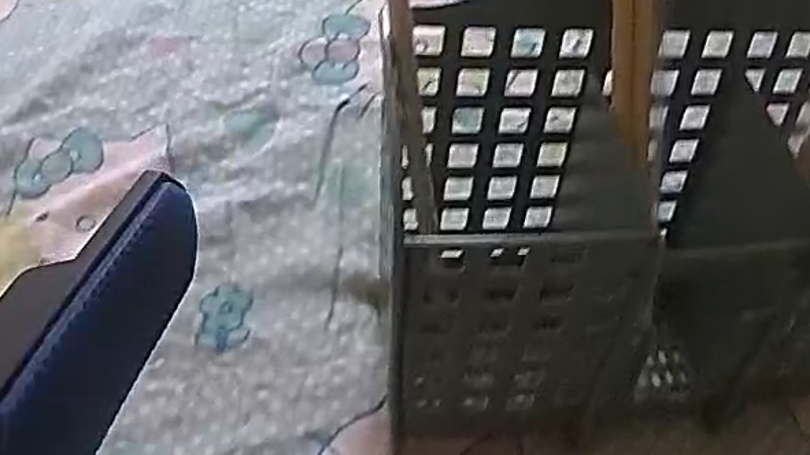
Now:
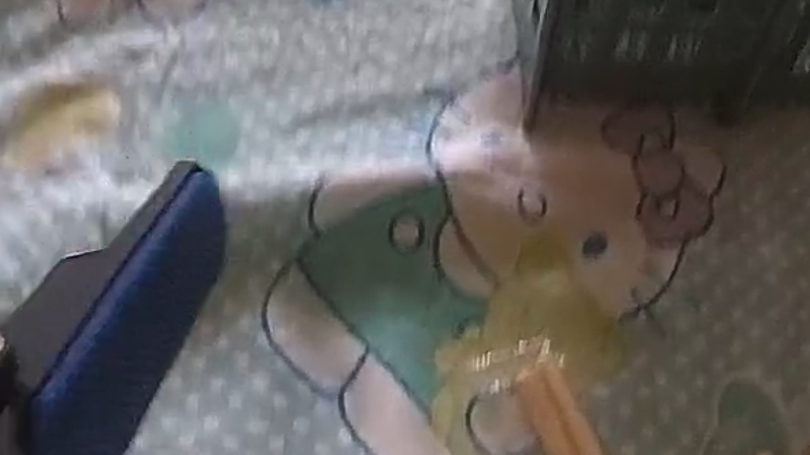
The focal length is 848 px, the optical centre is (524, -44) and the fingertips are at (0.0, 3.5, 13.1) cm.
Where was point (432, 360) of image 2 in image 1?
out of view
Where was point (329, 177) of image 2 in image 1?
out of view
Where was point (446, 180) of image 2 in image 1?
out of view
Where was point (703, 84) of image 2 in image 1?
[548, 419]
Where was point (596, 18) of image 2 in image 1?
[438, 388]
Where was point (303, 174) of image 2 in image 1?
out of view
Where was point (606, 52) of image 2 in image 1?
[454, 407]
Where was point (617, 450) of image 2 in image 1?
out of view
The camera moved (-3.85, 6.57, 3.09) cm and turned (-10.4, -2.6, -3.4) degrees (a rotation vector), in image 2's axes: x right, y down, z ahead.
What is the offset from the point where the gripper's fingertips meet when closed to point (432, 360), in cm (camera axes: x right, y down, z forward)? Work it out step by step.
Match in image 1: out of view, so can't triangulate
Depth by eye: about 16.9 cm
Right of the camera: about -2.0 cm
Down from the camera: about 8.8 cm
From the fingertips = (right, down, depth) - fingertips = (-2.0, 8.8, 16.9) - (0.0, 3.5, 13.1) = (-2.0, 5.3, 3.8) cm
Would the fingertips close on that exact spot? no
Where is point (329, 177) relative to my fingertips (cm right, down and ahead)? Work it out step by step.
Match in image 1: out of view, so can't triangulate
Depth by eye: about 18.7 cm
Right of the camera: about -4.5 cm
Down from the camera: about 5.1 cm
From the fingertips = (right, down, depth) - fingertips = (-4.5, 5.1, 18.7) - (0.0, 3.5, 13.1) = (-4.5, 1.6, 5.6) cm
Would the fingertips close on that exact spot? no
